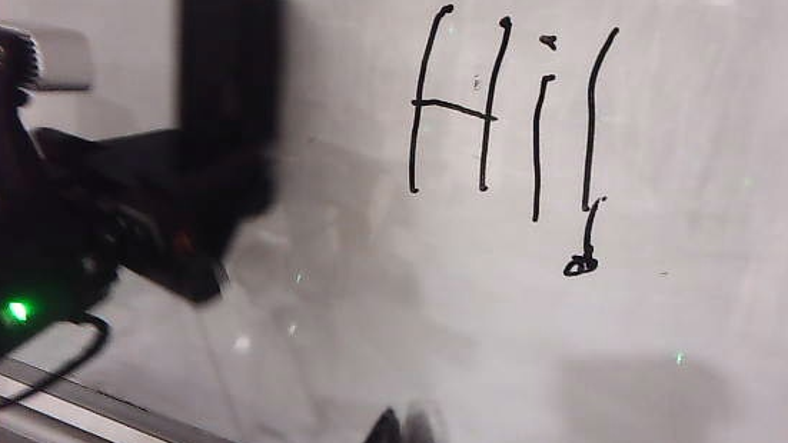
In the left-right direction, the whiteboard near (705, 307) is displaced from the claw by 12 cm right.
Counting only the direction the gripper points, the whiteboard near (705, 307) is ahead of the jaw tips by 17 cm.
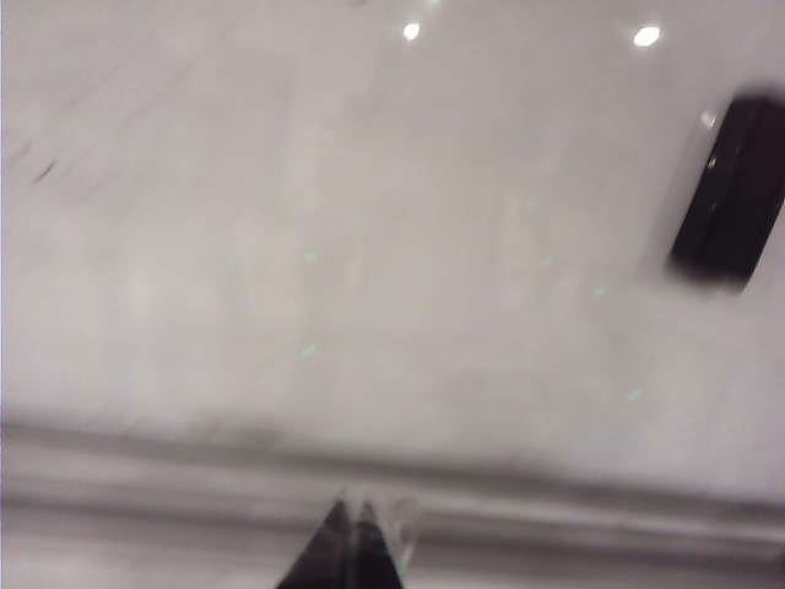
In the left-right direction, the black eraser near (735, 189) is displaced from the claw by 24 cm right.
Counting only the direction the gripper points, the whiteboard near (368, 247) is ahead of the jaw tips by 28 cm.
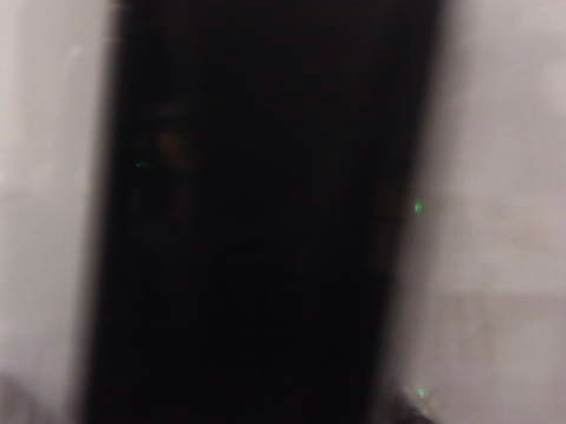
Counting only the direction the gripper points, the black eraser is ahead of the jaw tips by 2 cm.
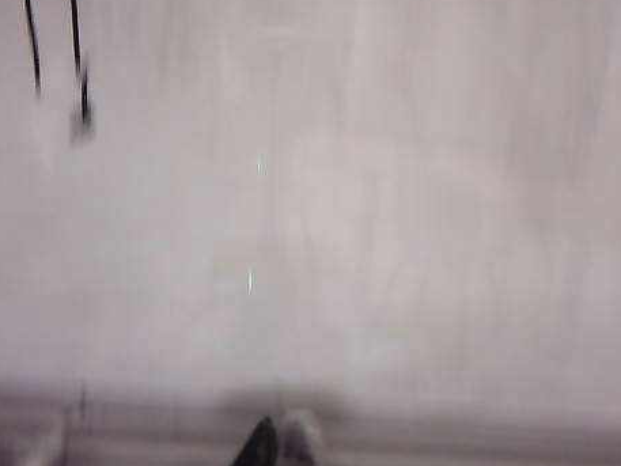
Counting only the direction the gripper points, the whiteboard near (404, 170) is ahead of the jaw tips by 29 cm.
